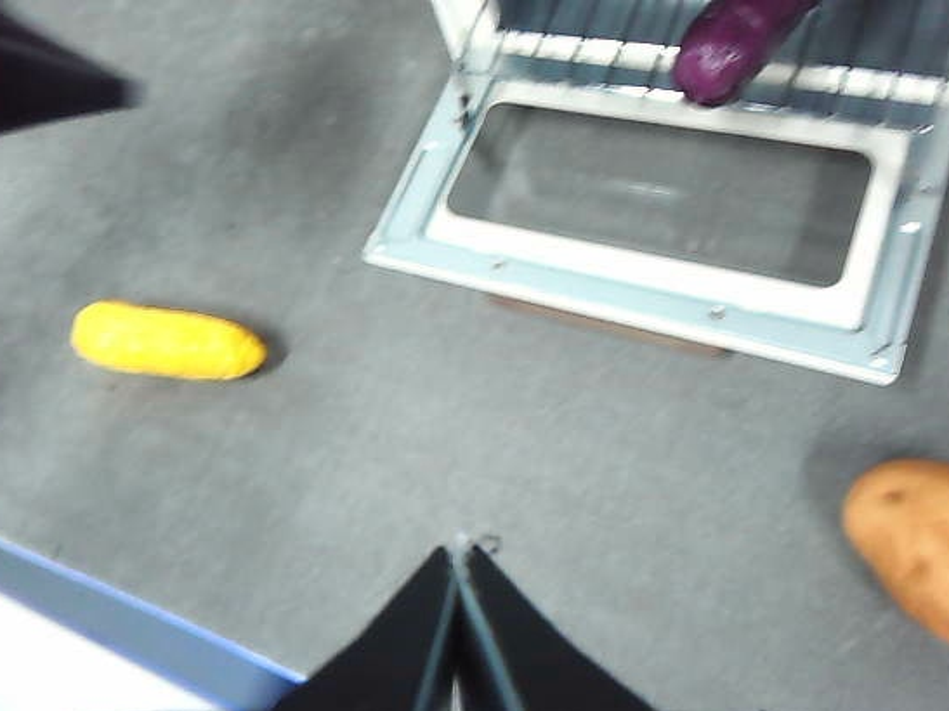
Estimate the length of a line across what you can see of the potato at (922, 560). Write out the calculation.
True span ≈ 7.3 cm
Opposite edges: (922, 458), (922, 625)
Span in the image = 625 - 458 = 167 px
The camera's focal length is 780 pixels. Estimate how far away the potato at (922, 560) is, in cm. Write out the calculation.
Depth = focal length · true span / span in the image = 780 · 7.3 / 167 = 34.1 cm
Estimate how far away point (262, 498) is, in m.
0.476
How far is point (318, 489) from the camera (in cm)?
46.9
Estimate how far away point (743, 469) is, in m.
0.413
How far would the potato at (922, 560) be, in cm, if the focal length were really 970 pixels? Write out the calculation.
Depth = focal length · true span / span in the image = 970 · 7.3 / 167 = 42.4 cm
